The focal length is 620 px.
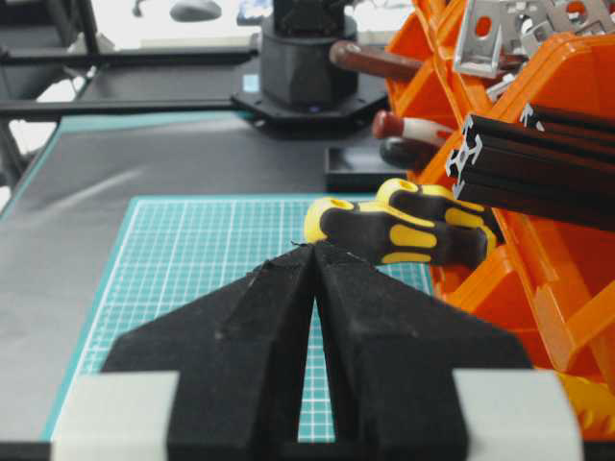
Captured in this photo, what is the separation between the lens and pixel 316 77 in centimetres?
68.3

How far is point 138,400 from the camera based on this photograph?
0.215 ft

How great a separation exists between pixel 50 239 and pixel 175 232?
0.369 feet

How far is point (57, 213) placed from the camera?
0.591 metres

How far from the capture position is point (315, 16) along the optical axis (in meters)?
0.654

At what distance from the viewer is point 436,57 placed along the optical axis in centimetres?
30.6

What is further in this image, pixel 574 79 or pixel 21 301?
pixel 21 301

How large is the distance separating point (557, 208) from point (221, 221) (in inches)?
16.58

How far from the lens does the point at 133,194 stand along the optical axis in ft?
2.008

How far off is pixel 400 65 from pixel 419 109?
0.051 metres

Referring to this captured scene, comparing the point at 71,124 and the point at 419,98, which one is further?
the point at 71,124

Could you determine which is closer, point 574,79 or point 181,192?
point 574,79

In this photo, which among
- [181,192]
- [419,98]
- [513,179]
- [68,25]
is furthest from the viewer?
[68,25]

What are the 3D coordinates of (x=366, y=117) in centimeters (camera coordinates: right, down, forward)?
(7.2, -14.0, 71.8)

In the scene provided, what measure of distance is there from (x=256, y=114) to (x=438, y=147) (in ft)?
1.213

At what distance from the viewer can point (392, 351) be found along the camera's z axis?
2.83 inches

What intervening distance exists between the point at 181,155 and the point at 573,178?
53.6 centimetres

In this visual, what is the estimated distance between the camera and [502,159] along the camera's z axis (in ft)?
0.574

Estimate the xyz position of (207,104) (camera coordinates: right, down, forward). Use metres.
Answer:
(-0.114, -0.160, 0.736)

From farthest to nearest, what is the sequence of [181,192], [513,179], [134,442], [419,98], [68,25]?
1. [68,25]
2. [181,192]
3. [419,98]
4. [513,179]
5. [134,442]

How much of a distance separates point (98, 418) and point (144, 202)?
555 millimetres

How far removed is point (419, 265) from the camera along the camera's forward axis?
527 mm

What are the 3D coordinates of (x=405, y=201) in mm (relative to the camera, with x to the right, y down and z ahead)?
(52, -20, 318)
